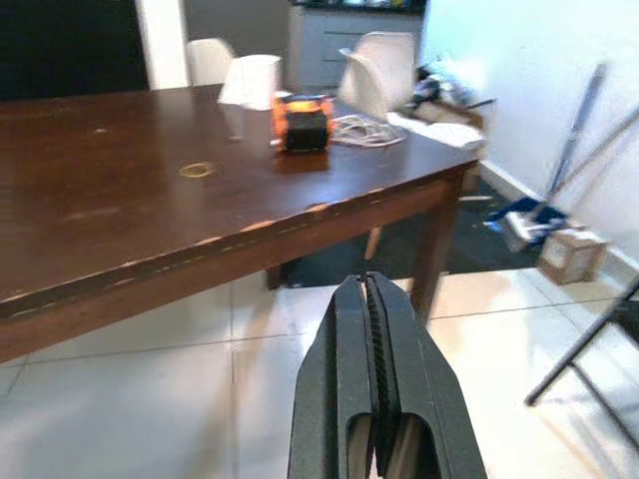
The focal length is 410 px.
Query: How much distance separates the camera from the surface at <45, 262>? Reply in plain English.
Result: It's 35.8 centimetres away.
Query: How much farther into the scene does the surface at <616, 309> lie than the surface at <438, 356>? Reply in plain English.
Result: Estimated 77.3 centimetres.
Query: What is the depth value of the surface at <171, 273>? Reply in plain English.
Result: I'd say 39.2 centimetres.
